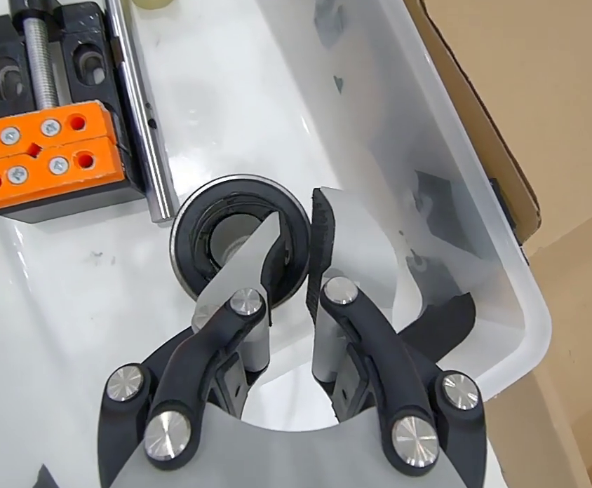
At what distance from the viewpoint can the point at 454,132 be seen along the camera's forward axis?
0.377 feet

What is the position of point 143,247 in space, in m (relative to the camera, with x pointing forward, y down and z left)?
(0.180, 0.003, 0.081)

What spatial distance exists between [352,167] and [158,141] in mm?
105

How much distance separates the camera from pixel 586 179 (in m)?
0.164

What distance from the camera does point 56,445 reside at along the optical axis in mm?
172

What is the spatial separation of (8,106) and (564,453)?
1.006ft

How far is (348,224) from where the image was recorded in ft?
0.352

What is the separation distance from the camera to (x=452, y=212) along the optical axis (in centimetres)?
13.1

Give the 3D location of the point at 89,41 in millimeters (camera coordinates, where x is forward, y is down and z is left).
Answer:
(164, -102, 107)

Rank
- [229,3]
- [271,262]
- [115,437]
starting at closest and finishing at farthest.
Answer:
[115,437] → [271,262] → [229,3]

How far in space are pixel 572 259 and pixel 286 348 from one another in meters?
0.212

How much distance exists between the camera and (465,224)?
0.127 metres

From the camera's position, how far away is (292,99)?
195 mm

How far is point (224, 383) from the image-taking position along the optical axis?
0.266 feet

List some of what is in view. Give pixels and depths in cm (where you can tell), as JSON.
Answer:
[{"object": "black bearing ring", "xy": [187, 242]}, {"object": "steel rod", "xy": [132, 86], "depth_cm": 17.3}]

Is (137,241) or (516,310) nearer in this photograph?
(516,310)

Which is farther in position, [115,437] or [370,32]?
[370,32]

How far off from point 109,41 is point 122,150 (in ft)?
0.251
